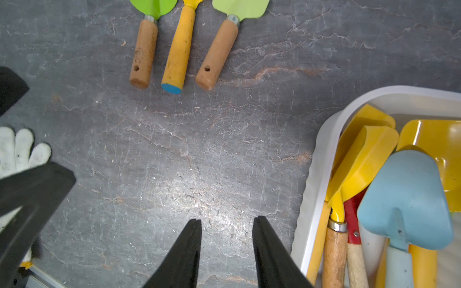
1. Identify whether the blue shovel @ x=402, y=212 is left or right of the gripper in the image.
Right.
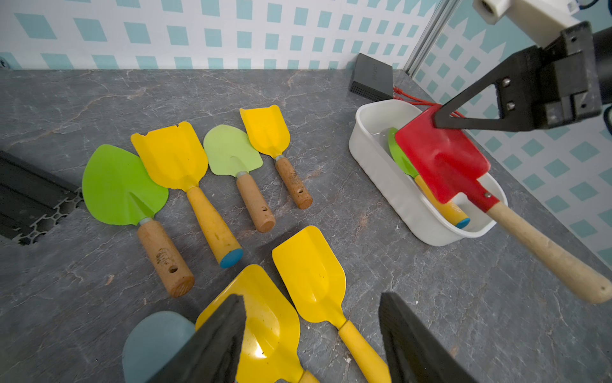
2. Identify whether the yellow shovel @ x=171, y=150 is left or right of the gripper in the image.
Left.
